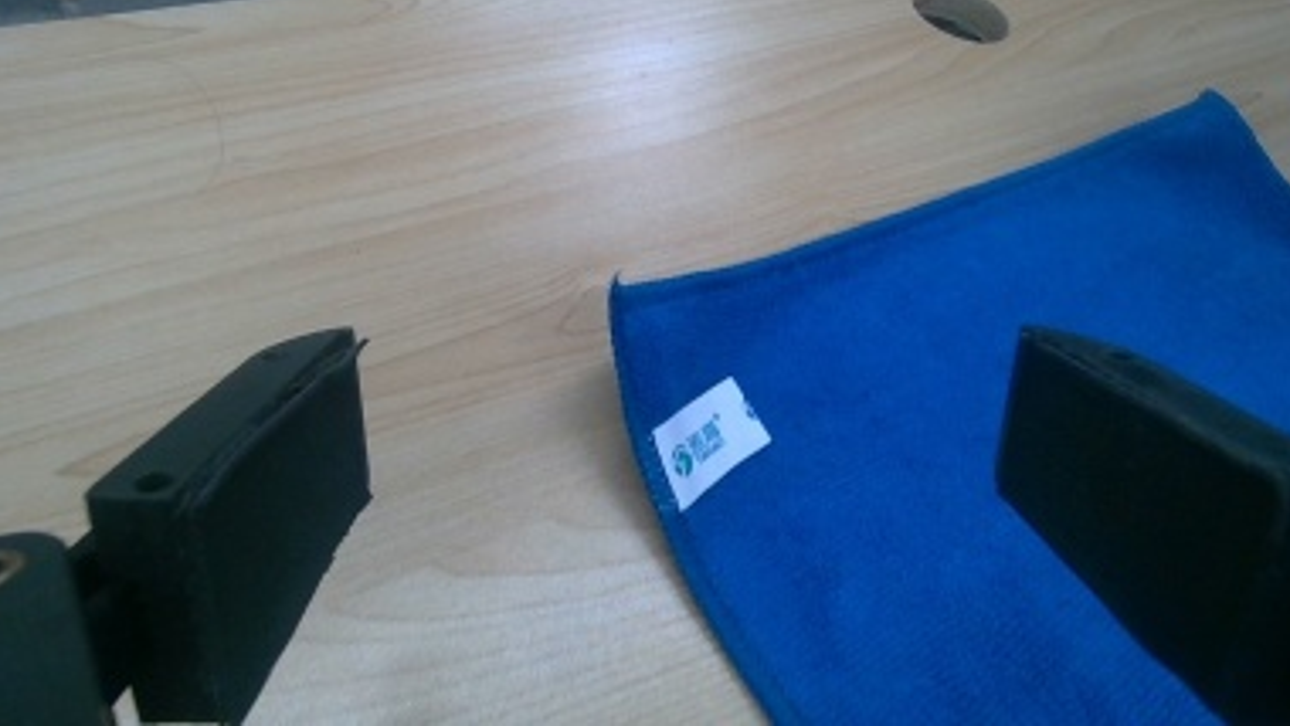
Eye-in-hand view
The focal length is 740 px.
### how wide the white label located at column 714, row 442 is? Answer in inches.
Around 0.8 in, I'd say.

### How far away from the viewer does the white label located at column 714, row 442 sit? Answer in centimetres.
Approximately 19.2 cm.

